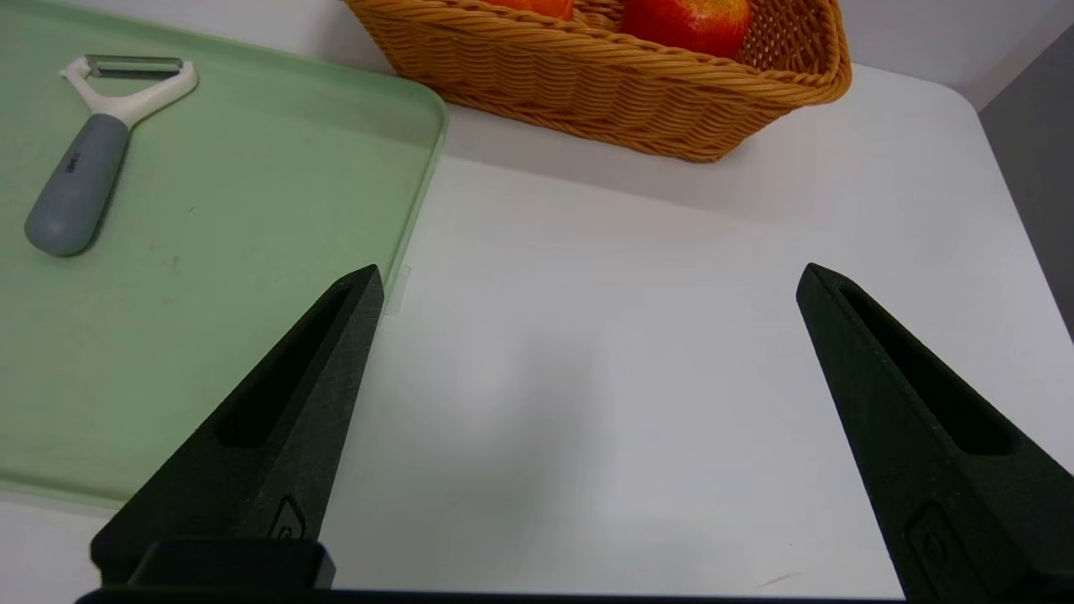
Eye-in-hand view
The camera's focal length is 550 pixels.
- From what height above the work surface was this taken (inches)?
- ~9.6 inches
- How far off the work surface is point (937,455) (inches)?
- ~7.0 inches
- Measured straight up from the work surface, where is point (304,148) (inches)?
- ~0.0 inches
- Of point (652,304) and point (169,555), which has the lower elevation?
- point (652,304)
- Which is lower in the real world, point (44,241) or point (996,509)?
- point (44,241)
